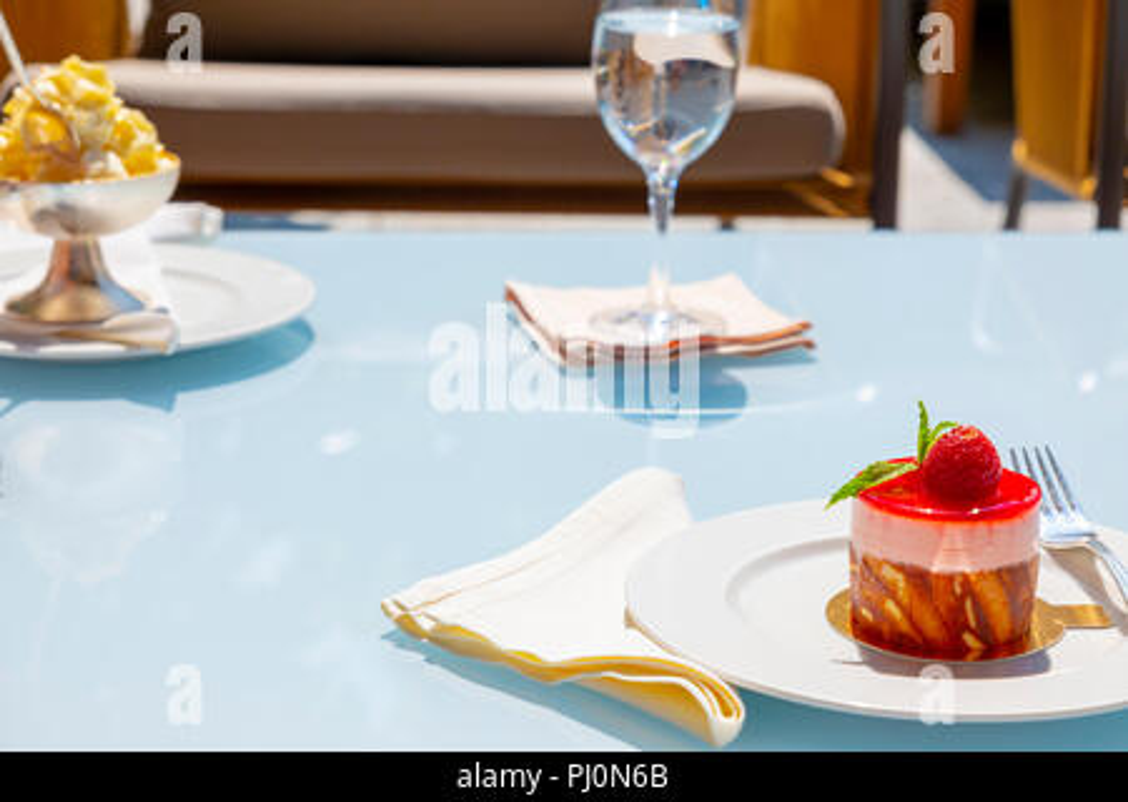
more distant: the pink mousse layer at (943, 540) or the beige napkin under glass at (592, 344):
The beige napkin under glass.
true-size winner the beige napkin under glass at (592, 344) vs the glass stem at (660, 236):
The beige napkin under glass.
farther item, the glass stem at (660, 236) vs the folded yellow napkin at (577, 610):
The glass stem.
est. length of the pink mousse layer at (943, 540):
6.7 cm.
